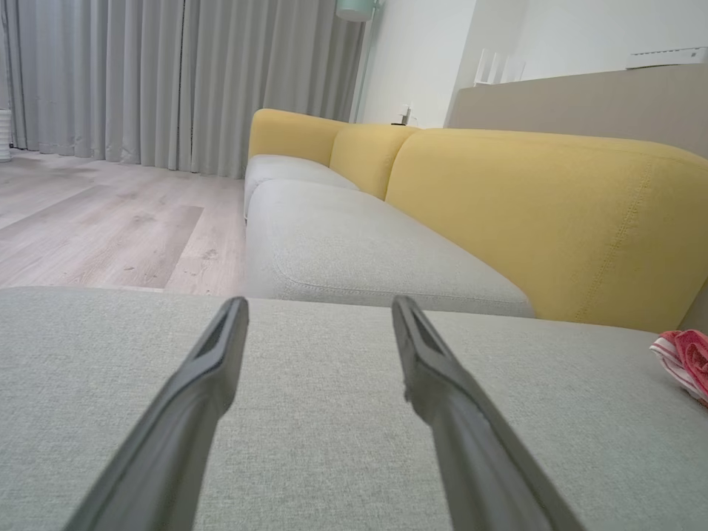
Q: How far is pixel column 702, row 269 from me, looking through this camera? Reply in plain English.
A: 754 mm from the camera.
Q: What's the z-distance of pixel column 615, row 209 from the camera? Reply in plain English.
A: About 701 mm from the camera.
Q: Distance of pixel column 350, row 483 from camera < 470 mm? True or false?
A: True.
Q: What's the distance to pixel column 160, row 250 from the camera position? Reply in plain English.
A: It's roughly 1419 mm from the lens.
Q: Depth to pixel column 481, row 154, please. Reply in plain English.
A: About 1098 mm.
Q: the depth at pixel column 690, row 238? Reply in plain English.
A: 712 mm from the camera.
Q: Depth estimate for pixel column 481, row 331, please. Reply in plain English.
A: The depth is 454 mm.
